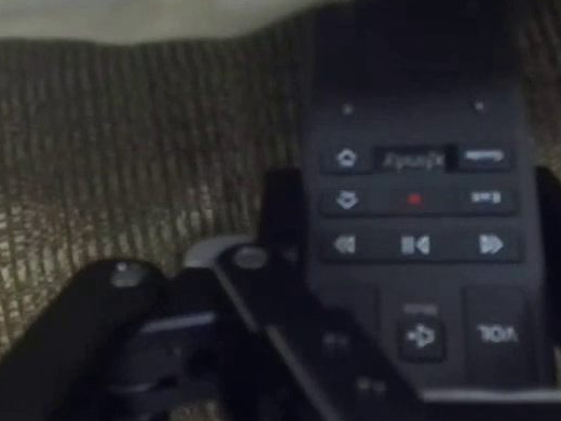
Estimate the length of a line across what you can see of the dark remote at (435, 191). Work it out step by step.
Actual size ≈ 4.1 cm
Edge pixels: (309, 200), (535, 184)
Size in the image = √((535 − 309)² + (200 − 184)²) = 227 px
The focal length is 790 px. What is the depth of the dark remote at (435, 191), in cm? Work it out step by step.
Depth = focal length × actual size ÷ size in the image = 790 × 4.1 ÷ 227 = 14.3 cm
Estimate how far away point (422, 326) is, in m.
0.13
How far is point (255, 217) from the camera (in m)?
0.19
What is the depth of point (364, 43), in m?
0.16
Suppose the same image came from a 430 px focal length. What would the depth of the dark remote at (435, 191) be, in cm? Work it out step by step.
Depth = focal length × actual size ÷ size in the image = 430 × 4.1 ÷ 227 = 7.8 cm
